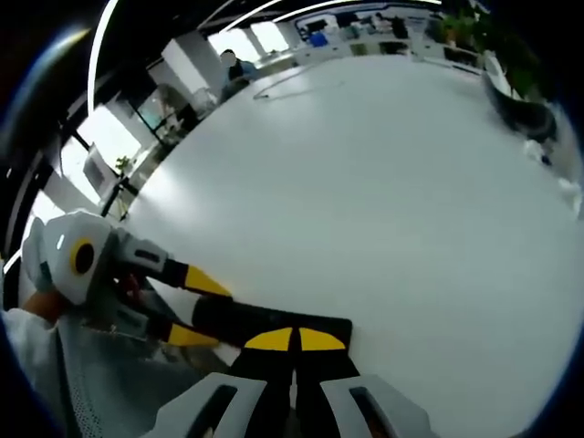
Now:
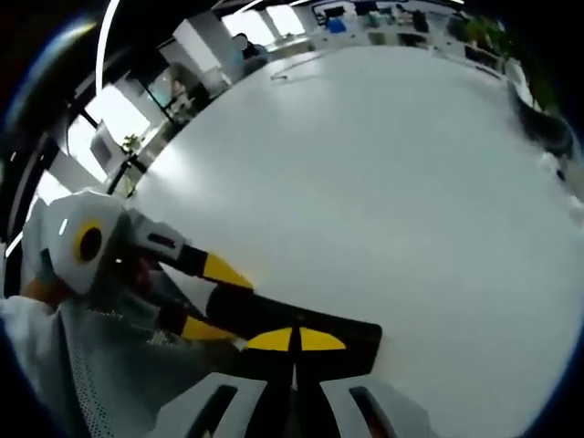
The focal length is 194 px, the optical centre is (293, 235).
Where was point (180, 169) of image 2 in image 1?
[169, 189]
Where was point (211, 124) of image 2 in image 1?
[198, 145]
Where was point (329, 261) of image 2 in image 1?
[304, 265]
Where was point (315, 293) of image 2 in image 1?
[291, 296]
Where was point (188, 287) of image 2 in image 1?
[173, 300]
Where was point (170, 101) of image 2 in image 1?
[159, 123]
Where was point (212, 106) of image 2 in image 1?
[200, 125]
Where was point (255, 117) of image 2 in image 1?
[238, 136]
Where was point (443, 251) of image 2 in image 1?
[417, 245]
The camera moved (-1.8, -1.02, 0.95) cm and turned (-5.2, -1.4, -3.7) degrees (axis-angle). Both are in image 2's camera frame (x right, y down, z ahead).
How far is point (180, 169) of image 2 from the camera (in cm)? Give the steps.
Match in image 1: (169, 189)
Lens distortion: too large to triangulate
Depth by eye: about 40.4 cm
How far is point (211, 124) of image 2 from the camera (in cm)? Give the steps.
Match in image 1: (198, 145)
Lens distortion: too large to triangulate
Depth by eye: about 49.1 cm
